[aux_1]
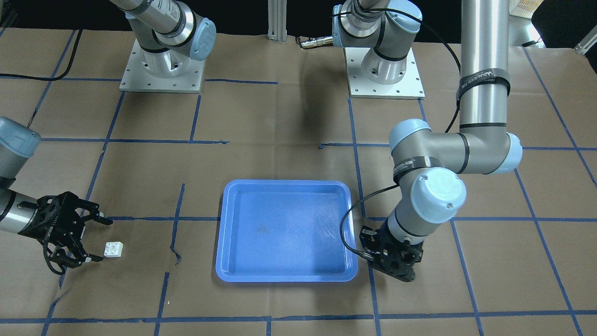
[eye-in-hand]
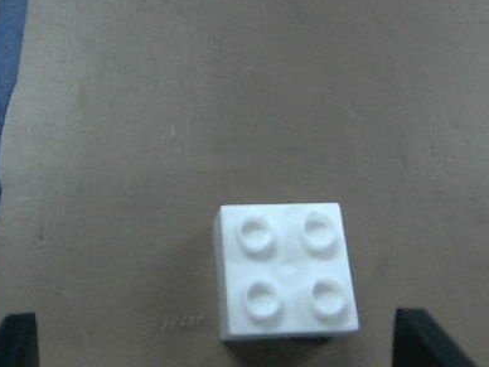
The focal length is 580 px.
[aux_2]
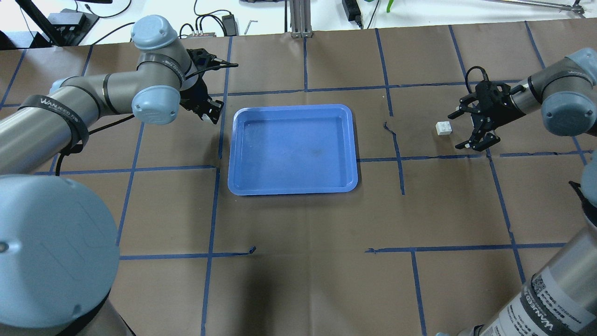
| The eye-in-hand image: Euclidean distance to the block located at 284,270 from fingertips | 30 mm |
